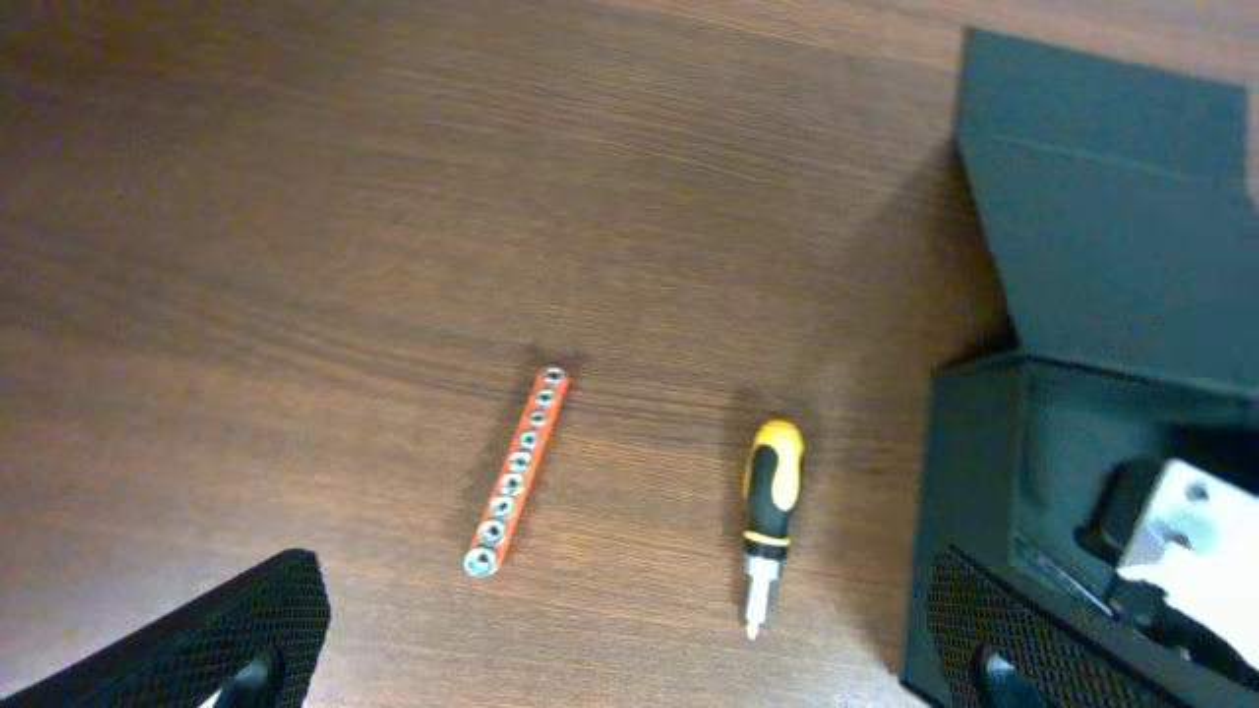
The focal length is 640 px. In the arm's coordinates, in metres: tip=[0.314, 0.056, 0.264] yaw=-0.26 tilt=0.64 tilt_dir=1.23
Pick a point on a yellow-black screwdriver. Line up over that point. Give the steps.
Yellow-black screwdriver: at (770, 498)
Spot straight below the gripper: (600, 502)
Gap right in the image ≈ 0.091 m
Gap up in the image ≈ 0.005 m
Image right, in the arm's axes = (cos(yaw), sin(yaw)) = (cos(-0.26), sin(-0.26)) = (0.966, -0.257)
Image up, in the arm's axes = (-sin(yaw), cos(yaw)) = (0.257, 0.966)
Move = gap right × image right + gap up × image up = 0.091 × (0.966, -0.257) + 0.005 × (0.257, 0.966) = (0.089, -0.019) m
Goal = tip + move = (0.314, 0.056) + (0.089, -0.019) = (0.403, 0.037) m
Length of the move = √(0.089² + (-0.019)²) = 0.091 m
Lined up before the move (within 0.02 m)? 0.091 ≥ 0.02, so no
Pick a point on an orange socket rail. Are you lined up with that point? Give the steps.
Orange socket rail: at (520, 472)
Spot straight below the gripper: (600, 502)
Gap right in the image ≈ -0.045 m
Gap up in the image ≈ 0.016 m
Image right, in the arm's axes = (cos(yaw), sin(yaw)) = (cos(-0.26), sin(-0.26)) = (0.966, -0.257)
Image up, in the arm's axes = (-sin(yaw), cos(yaw)) = (0.257, 0.966)
Move = gap right × image right + gap up × image up = -0.045 × (0.966, -0.257) + 0.016 × (0.257, 0.966) = (-0.039, 0.027) m
Goal = tip + move = (0.314, 0.056) + (-0.039, 0.027) = (0.275, 0.083) m
Length of the move = √((-0.039)² + 0.027²) = 0.047 m
Lined up (within 0.02 m)? 0.047 ≥ 0.02, so no
